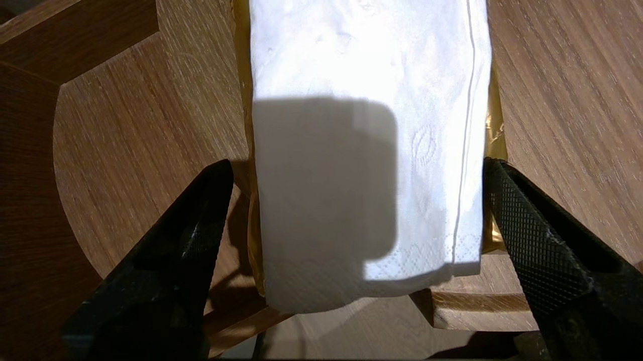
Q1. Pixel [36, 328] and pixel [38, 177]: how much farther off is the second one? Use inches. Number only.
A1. 2.3

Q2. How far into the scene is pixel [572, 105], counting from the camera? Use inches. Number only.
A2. 6.7

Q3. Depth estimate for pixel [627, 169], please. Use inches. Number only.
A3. 6.6

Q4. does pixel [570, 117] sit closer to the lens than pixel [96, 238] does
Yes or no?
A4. yes

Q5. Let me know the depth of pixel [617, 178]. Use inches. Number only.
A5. 6.6

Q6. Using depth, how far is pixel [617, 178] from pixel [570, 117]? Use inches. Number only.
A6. 1.6

